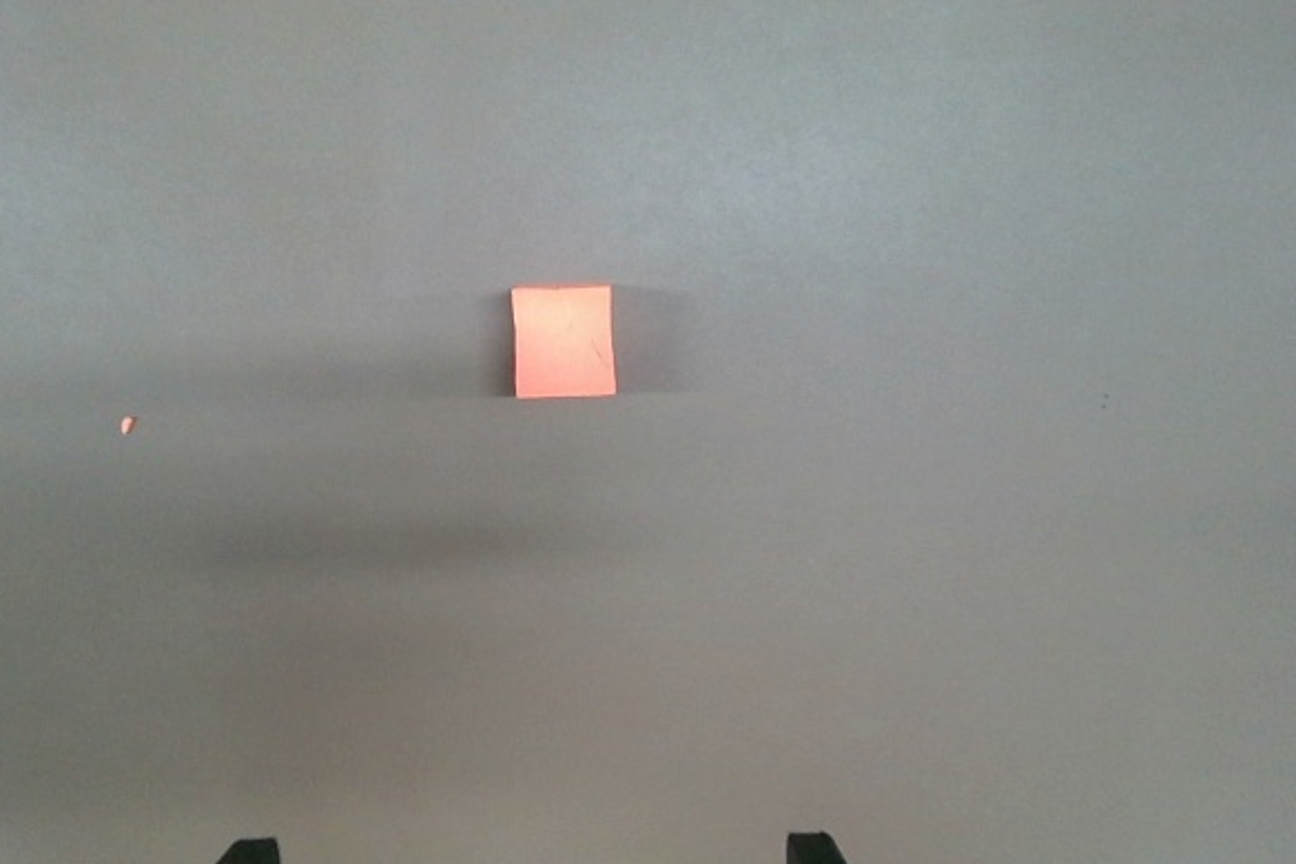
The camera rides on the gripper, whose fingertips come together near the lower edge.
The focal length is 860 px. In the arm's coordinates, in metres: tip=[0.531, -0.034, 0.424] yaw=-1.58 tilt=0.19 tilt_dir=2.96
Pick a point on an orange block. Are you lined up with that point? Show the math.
Orange block: at (566, 360)
Going straight down, the gripper lands at: (590, 433)
Error right in the picture: about -0.013 m
Error up in the picture: about 0.055 m
Picture right, in the arm's axes = (cos(yaw), sin(yaw)) = (cos(-1.58), sin(-1.58)) = (-0.009, -1.000)
Picture up, in the arm's axes = (-sin(yaw), cos(yaw)) = (1.000, -0.009)
Move = error right * picture right + error up * picture up = -0.013 * (-0.009, -1.000) + 0.055 * (1.000, -0.009) = (0.055, 0.013) m
Goal = tip + move = (0.531, -0.034) + (0.055, 0.013) = (0.586, -0.021) m
Distance to move = sqrt(0.055^2 + 0.013^2) = 0.057 m
Lined up (within 0.02 m)? 0.057 >= 0.02, so no
